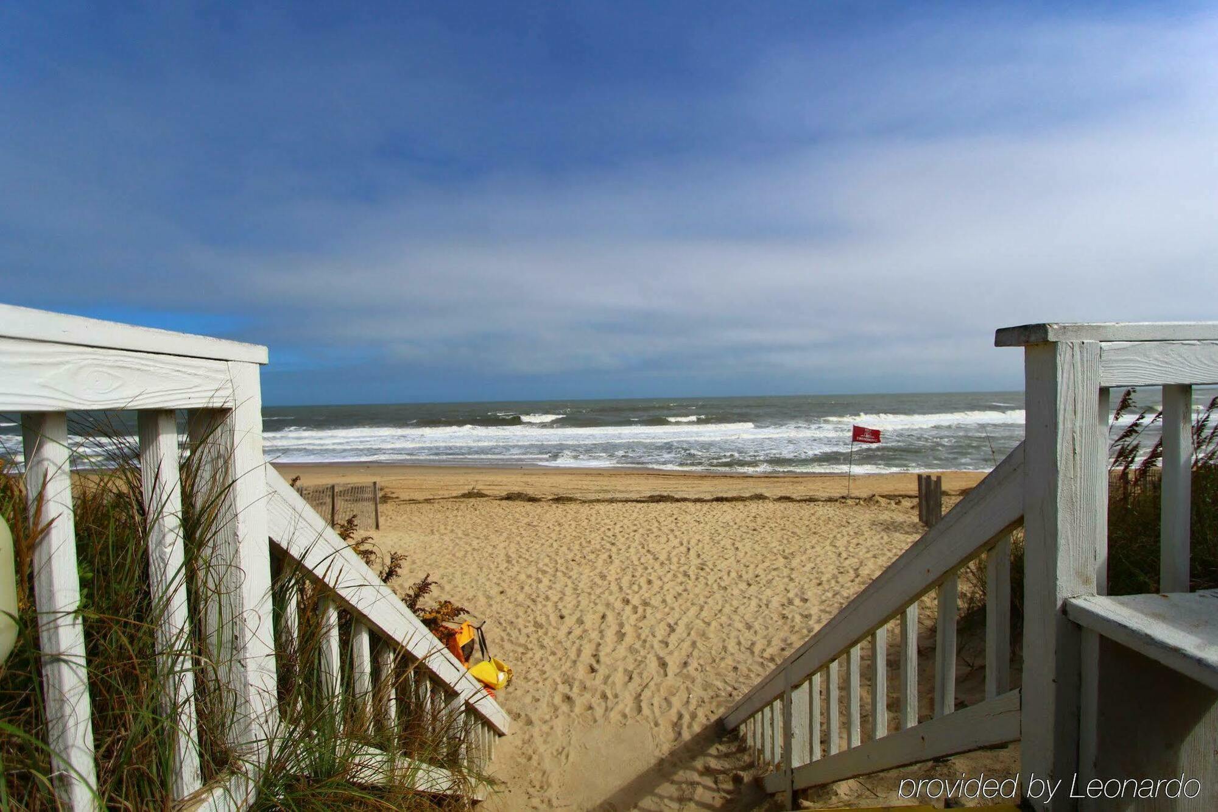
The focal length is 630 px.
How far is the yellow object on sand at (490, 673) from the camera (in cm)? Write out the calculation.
Opposite edges: (476, 663), (505, 686)
True size ≈ 26.7 cm
Size in pixels = sqrt((505 - 476)^2 + (686 - 663)^2) = 37 px
Depth = focal length * true size / size in pixels = 630 * 26.7 / 37 = 454.6 cm
